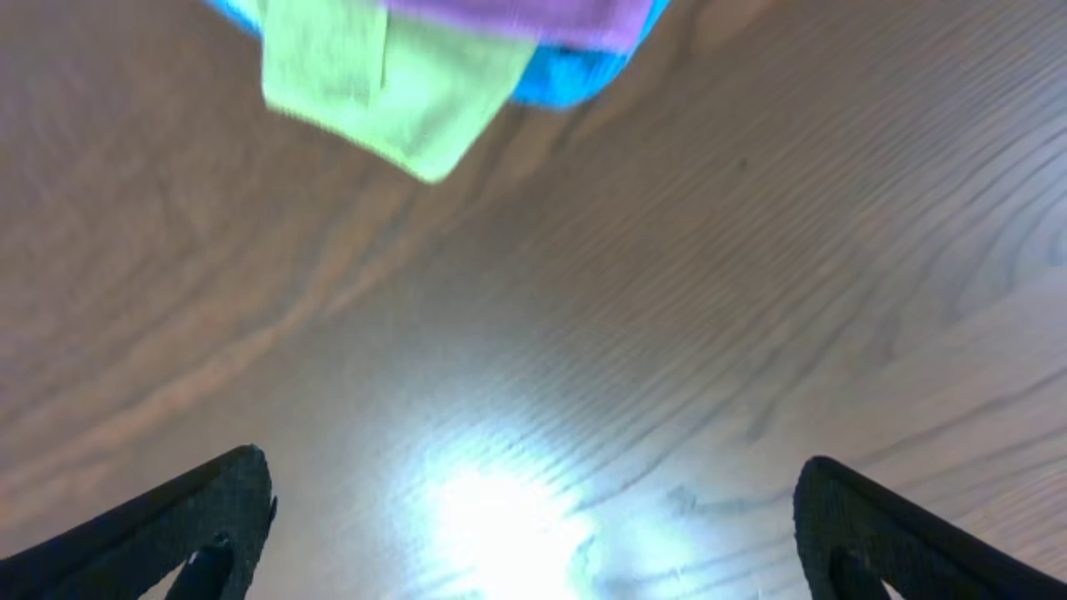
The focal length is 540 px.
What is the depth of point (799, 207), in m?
0.256
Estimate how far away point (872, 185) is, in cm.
25.2
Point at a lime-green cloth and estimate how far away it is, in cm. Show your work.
Pixel: (450, 69)
Edge pixels: (264, 61), (493, 114)
Apparent size = √((493 − 264)² + (114 − 61)²) = 235 px
Real size ≈ 10.0 cm
Distance = focal length × real size / apparent size = 540 × 10.0 / 235 = 23.0 cm
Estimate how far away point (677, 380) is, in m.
0.275
